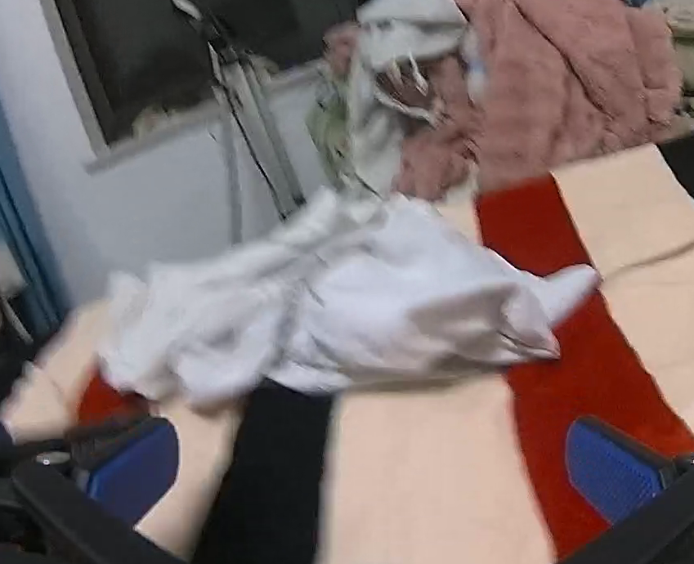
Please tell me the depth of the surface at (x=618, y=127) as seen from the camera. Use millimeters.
1043 millimetres
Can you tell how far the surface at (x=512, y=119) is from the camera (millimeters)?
1033 millimetres
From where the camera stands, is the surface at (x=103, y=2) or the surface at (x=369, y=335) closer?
the surface at (x=369, y=335)
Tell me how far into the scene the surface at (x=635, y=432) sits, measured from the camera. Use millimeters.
283 millimetres
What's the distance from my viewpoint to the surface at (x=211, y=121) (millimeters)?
1736 millimetres
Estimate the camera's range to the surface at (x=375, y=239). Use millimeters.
459 millimetres
